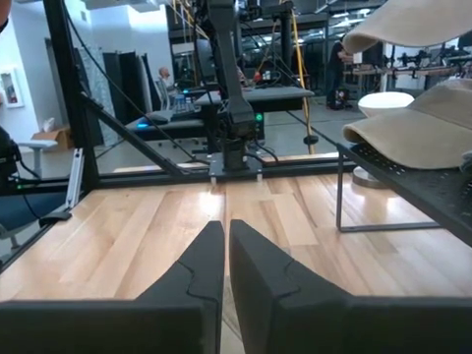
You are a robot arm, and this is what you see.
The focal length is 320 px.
From the hand's current position, the tan hat @ <458, 117> is to the right.
The tan hat @ <458, 117> lies ahead of the gripper tips, along the gripper axis, by 0.22 m.
